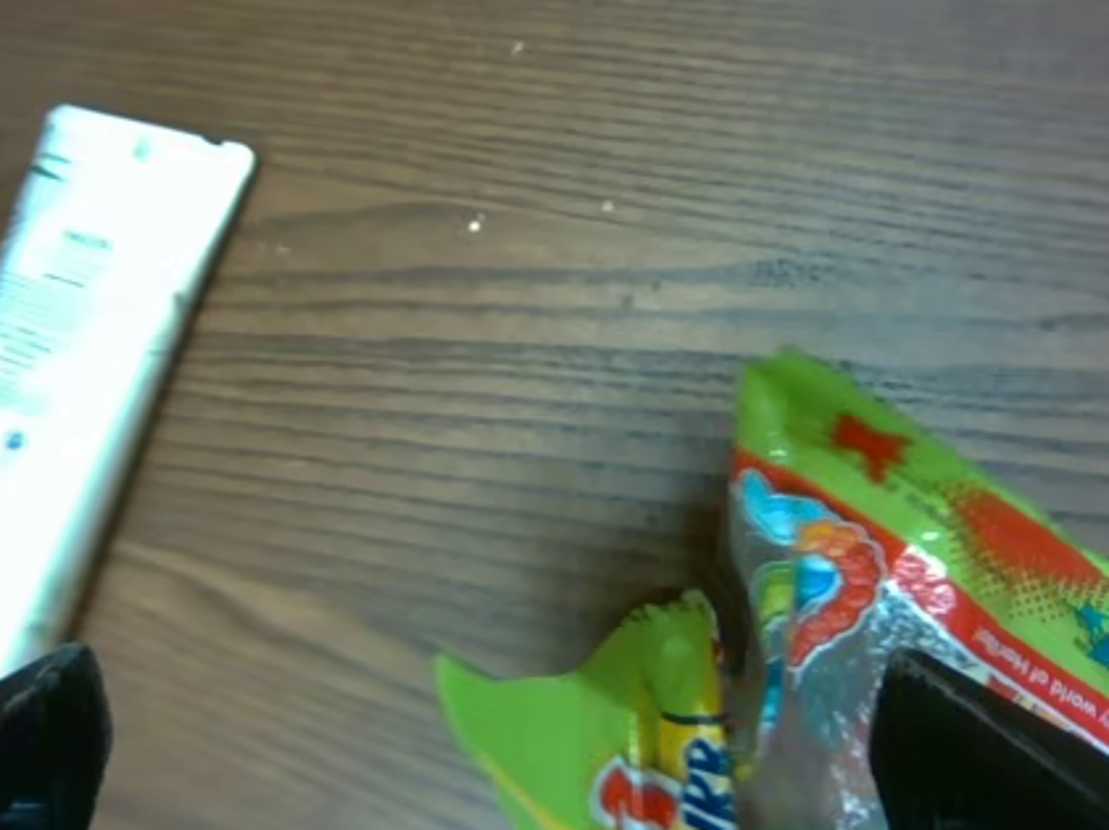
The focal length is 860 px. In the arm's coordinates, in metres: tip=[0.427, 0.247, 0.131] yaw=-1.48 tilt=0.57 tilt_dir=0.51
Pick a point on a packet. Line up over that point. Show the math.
Packet: at (894, 554)
Spot straight below the gripper: (617, 556)
Offset right in the image: about 0.058 m
Offset up in the image: about 0.008 m
Image right, in the arm's axes = (cos(yaw), sin(yaw)) = (cos(-1.48), sin(-1.48)) = (0.091, -0.996)
Image up, in the arm's axes = (-sin(yaw), cos(yaw)) = (0.996, 0.091)
Move = offset right * image right + offset up * image up = 0.058 * (0.091, -0.996) + 0.008 * (0.996, 0.091) = (0.013, -0.057) m
Target = tip + move = (0.427, 0.247) + (0.013, -0.057) = (0.440, 0.190) m
Distance to move = sqrt(0.013^2 + (-0.057)^2) = 0.058 m
Lined up before the move (within 0.02 m)? 0.058 >= 0.02, so no
